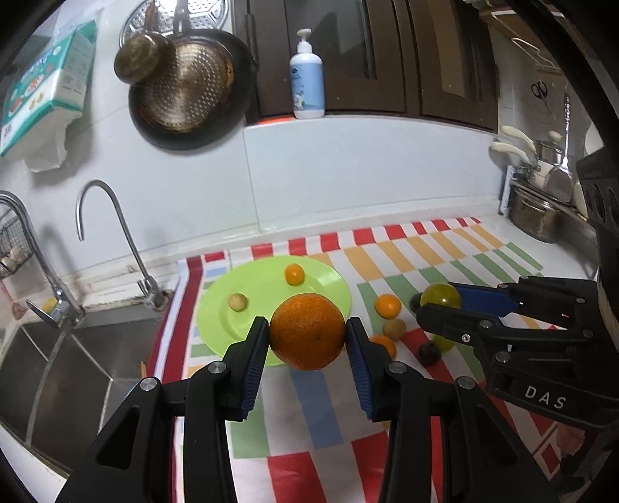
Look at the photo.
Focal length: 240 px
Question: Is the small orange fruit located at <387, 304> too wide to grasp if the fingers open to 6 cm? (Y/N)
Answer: N

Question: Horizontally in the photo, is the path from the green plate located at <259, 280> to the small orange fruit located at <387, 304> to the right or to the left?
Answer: right

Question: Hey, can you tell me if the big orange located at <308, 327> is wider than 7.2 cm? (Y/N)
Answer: N

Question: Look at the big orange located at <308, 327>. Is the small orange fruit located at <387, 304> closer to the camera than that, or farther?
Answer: farther

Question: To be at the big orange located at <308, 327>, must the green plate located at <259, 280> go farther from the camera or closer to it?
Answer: closer

